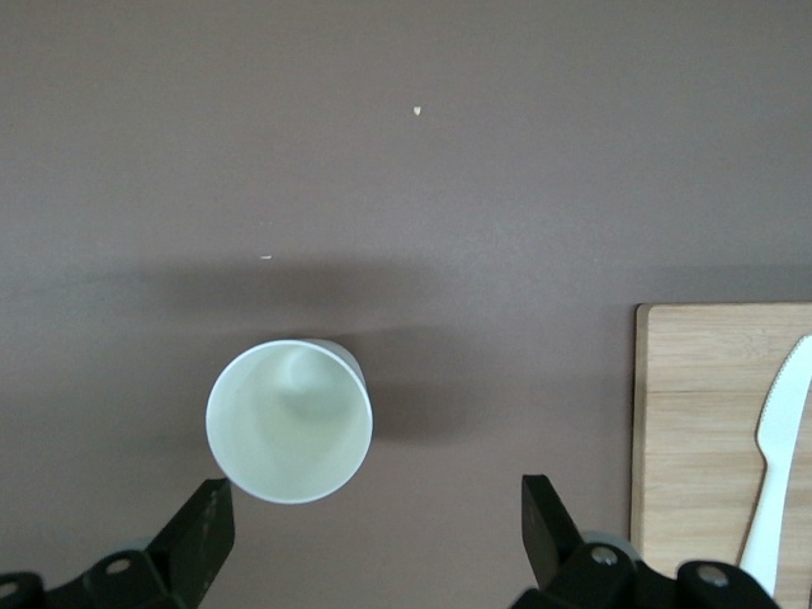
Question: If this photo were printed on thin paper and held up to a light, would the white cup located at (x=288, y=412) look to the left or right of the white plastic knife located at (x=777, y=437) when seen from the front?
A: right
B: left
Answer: B

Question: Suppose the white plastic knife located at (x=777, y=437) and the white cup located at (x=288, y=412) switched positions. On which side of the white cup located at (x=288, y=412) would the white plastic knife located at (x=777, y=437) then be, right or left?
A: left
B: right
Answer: A

